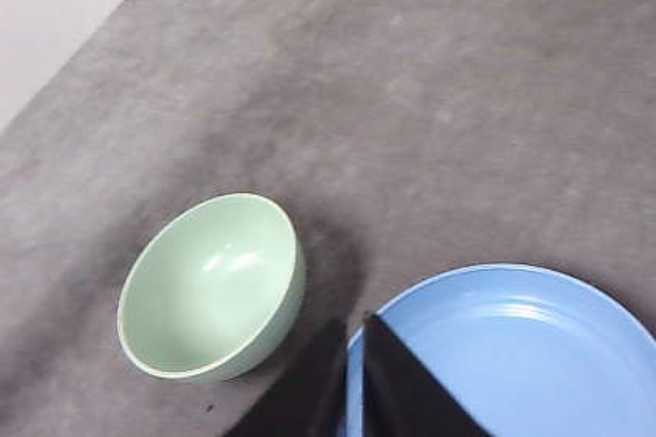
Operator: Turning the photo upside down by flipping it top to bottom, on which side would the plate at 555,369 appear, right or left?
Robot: right
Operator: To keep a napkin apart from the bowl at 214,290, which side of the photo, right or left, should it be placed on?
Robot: right
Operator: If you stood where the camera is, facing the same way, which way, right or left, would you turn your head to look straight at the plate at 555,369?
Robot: right
